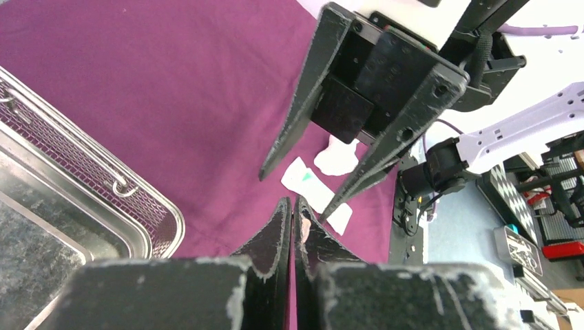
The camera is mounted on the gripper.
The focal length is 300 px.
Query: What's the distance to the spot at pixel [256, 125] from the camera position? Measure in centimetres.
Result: Roughly 44.8 cm.
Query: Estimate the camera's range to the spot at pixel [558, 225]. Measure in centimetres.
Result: Roughly 298.8 cm.
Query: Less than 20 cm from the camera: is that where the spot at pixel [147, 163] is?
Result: No.
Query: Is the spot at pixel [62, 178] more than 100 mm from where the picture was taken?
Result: Yes.
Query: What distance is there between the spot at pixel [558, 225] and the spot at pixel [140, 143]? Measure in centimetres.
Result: Roughly 392.9 cm.
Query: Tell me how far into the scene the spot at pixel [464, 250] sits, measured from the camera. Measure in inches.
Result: Roughly 26.6 in.
